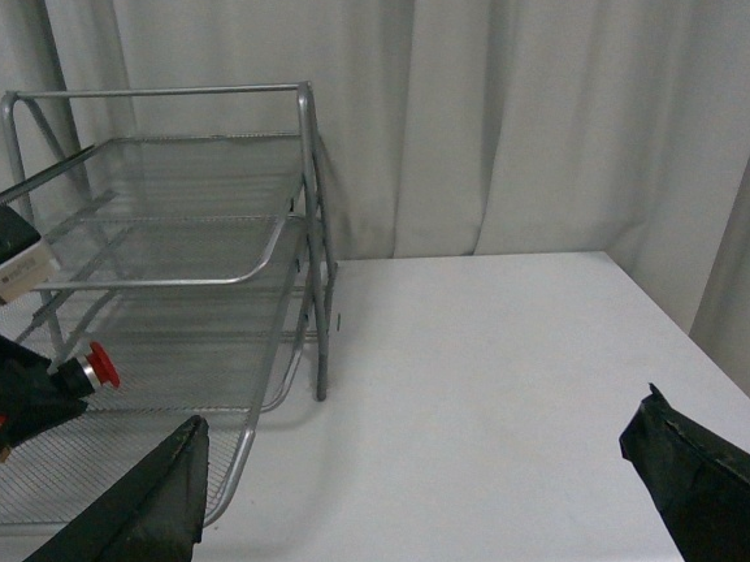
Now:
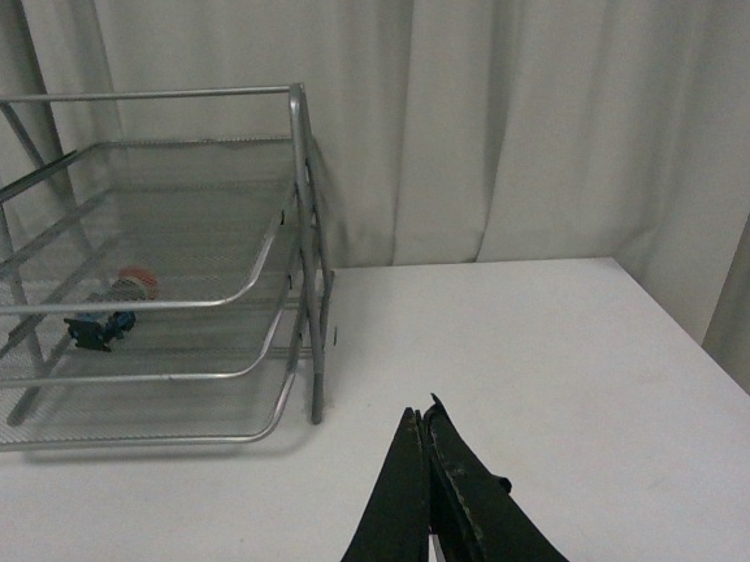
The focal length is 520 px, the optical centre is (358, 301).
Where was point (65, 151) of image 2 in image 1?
[83, 145]
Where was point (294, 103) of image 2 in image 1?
[302, 100]
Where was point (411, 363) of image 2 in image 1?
[410, 347]
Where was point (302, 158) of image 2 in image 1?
[309, 152]
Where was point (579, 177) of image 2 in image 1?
[571, 173]
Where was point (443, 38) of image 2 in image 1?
[443, 40]
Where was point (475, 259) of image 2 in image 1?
[472, 252]
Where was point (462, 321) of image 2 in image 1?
[459, 309]
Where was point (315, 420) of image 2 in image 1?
[320, 398]
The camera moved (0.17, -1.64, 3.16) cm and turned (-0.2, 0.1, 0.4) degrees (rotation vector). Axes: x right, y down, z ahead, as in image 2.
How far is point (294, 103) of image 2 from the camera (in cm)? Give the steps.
Same point in image 1: (302, 100)
Lens distortion: small
Corrected for the turn = (302, 100) rotated by (0.2, -0.1, -0.4) degrees = (300, 98)
Disparity in x = 300 - 294 = 6 px, too small to triangulate
Estimated depth ~ 43.0 cm
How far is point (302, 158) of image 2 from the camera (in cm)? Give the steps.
Same point in image 1: (309, 152)
Lens distortion: small
Corrected for the turn = (309, 152) rotated by (0.2, -0.1, -0.4) degrees = (307, 150)
Disparity in y = 150 - 158 = -8 px, too small to triangulate
Estimated depth ~ 44.3 cm
